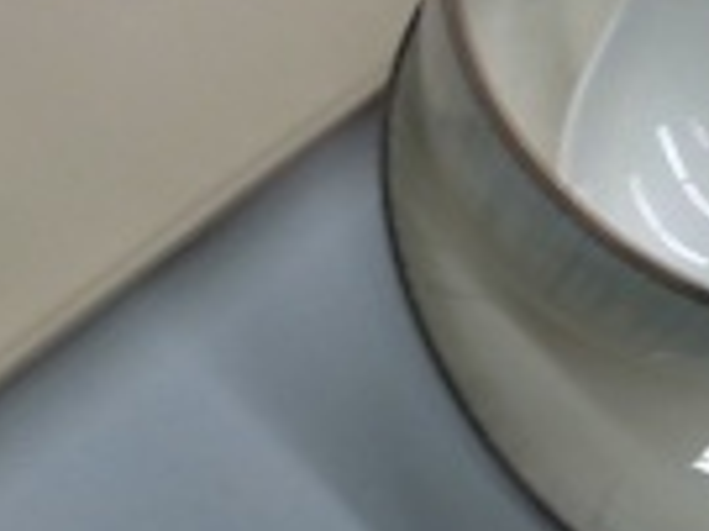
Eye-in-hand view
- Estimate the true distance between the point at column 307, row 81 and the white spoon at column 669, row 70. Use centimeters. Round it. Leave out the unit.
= 8
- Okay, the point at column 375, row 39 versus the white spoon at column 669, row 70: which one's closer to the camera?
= white spoon at column 669, row 70
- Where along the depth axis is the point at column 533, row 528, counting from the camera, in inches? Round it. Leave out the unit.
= 9
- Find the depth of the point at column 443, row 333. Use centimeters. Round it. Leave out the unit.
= 20
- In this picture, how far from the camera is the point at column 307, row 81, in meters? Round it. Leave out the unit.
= 0.25
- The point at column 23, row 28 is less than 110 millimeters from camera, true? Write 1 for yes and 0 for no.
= 0
